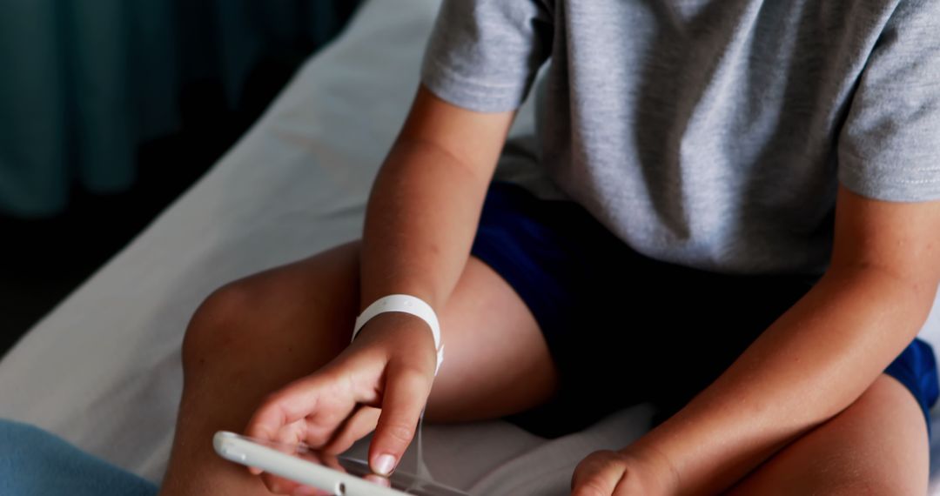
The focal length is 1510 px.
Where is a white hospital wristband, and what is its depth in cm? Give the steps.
Location: (406, 308)
Edges: (368, 305), (439, 331)
Size in the image = √((439 − 368)² + (331 − 305)²) = 76 px
True size ≈ 5.0 cm
Distance from the camera = focal length × true size ÷ size in the image = 1510 × 5.0 ÷ 76 = 99.3 cm
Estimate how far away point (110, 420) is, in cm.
111.5
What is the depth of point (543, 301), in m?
1.11
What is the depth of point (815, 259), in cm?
110.9
